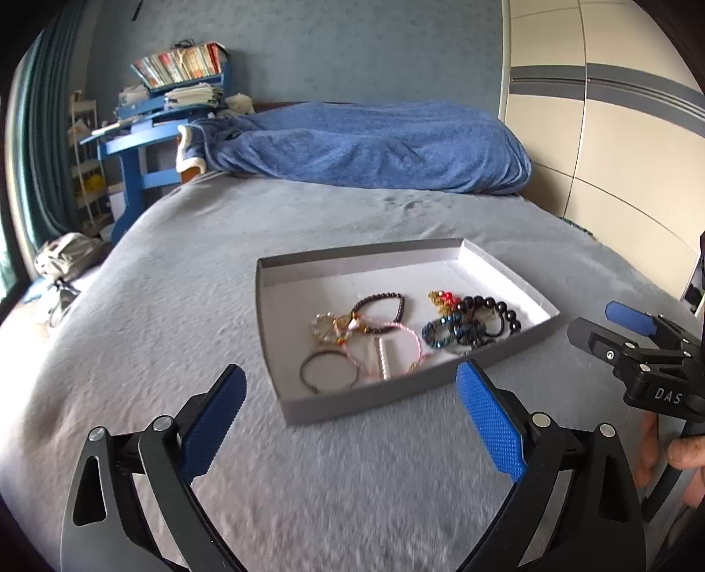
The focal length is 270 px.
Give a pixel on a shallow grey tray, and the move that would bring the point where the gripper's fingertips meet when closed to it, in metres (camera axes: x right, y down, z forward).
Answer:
(378,403), offset (0.018, 0.045, 0.049)

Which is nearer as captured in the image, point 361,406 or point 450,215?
point 361,406

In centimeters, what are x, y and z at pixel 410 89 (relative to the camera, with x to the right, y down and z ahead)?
(37.8, -132.3, 139.3)

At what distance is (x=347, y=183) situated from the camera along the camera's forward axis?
2.900 ft

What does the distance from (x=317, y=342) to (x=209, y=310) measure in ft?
0.414

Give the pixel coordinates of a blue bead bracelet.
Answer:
(440, 330)

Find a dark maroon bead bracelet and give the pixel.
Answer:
[382,303]

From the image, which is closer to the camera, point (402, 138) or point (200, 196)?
point (200, 196)

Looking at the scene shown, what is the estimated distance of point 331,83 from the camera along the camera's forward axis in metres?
1.315

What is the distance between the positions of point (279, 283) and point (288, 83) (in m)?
1.615

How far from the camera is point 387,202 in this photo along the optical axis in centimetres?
64.3

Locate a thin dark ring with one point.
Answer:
(328, 372)

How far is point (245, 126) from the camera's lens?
0.957 meters

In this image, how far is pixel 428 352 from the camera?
0.769 ft

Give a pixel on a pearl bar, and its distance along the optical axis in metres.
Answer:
(382, 357), 0.226 metres

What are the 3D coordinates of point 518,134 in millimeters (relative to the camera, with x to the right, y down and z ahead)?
(1187, -1124, 1438)

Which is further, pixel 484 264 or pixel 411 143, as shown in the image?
pixel 411 143

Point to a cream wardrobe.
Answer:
[617, 132]

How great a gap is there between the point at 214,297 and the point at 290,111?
43.43 inches

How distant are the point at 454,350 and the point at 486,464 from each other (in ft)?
0.374

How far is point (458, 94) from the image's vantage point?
4.700 feet

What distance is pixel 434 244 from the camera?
366 mm

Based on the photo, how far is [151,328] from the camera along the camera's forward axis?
8.82 inches
